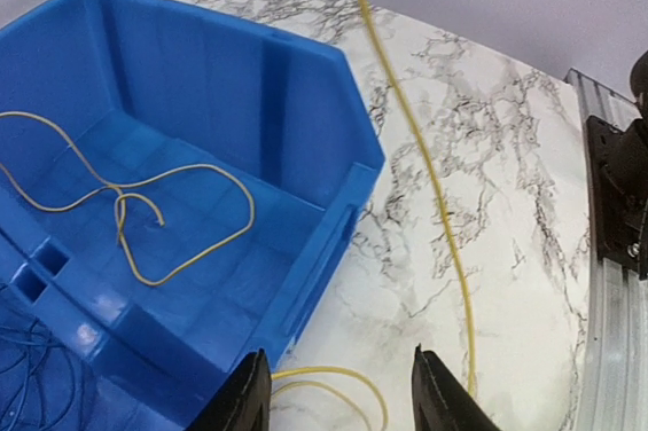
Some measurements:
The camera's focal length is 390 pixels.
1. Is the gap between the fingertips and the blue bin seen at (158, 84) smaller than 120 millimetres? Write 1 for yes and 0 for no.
0
